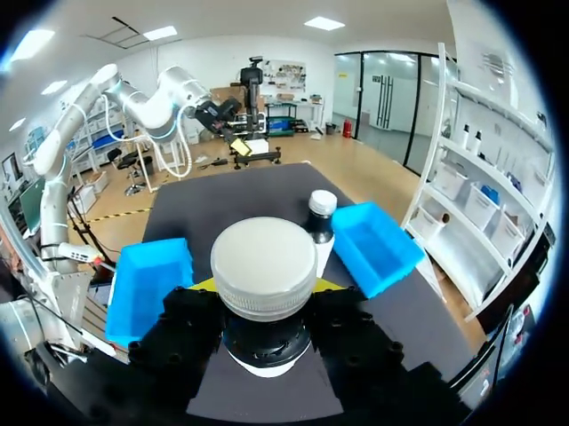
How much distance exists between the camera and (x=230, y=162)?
2706 millimetres

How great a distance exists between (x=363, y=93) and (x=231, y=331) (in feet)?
15.553

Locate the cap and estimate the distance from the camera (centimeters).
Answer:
[264, 267], 7.0 centimeters

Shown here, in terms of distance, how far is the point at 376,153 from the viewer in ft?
10.713

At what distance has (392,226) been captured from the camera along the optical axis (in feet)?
1.385

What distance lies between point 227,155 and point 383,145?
314.2 centimetres

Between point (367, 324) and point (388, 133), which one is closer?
point (367, 324)

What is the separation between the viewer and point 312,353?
24.5cm

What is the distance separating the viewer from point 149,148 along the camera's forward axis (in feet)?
9.781

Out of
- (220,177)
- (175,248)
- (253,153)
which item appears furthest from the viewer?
(253,153)

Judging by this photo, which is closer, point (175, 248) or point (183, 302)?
point (183, 302)

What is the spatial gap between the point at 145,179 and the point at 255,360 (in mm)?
2848

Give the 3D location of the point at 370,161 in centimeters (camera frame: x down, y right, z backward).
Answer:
(-83.1, 170.2, -295.6)

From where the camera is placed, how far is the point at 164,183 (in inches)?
86.43

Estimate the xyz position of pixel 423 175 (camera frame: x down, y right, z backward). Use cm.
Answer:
(-25.9, 118.6, -112.9)

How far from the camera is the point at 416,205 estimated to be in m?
1.278

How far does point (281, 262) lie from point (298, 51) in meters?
5.011

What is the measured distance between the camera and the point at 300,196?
639 millimetres
